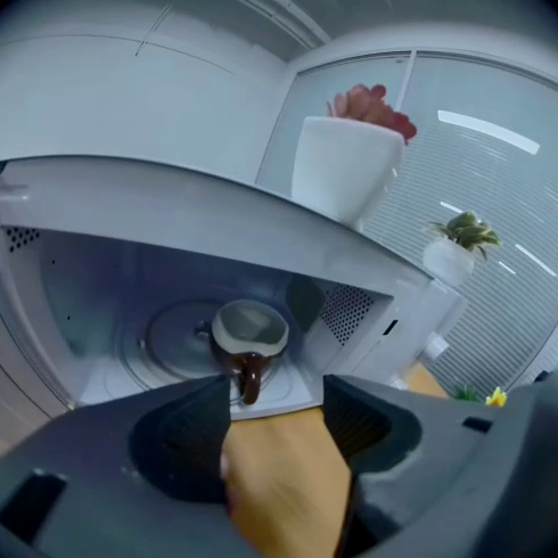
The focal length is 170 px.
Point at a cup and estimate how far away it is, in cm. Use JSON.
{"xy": [261, 343], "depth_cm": 17.7}
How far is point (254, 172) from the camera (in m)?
1.501
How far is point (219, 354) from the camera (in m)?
0.172
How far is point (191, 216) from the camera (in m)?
0.058
